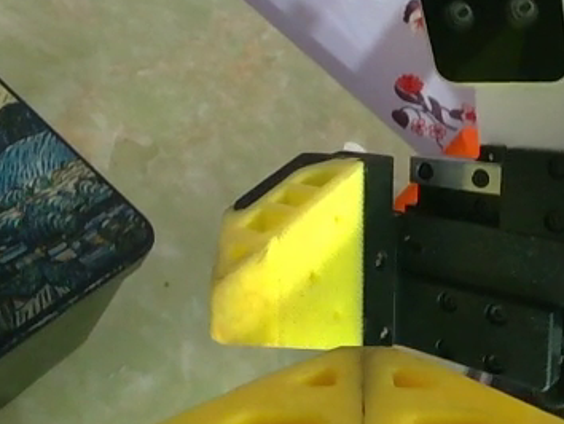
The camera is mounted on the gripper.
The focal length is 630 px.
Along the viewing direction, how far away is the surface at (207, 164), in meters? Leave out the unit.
0.474
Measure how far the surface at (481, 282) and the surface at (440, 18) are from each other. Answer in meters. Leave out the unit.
0.078
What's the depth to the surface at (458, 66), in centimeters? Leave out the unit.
16.4
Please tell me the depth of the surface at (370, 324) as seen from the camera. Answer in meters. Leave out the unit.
0.193
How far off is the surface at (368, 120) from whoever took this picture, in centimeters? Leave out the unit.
64.2
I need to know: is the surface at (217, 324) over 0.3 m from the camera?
no
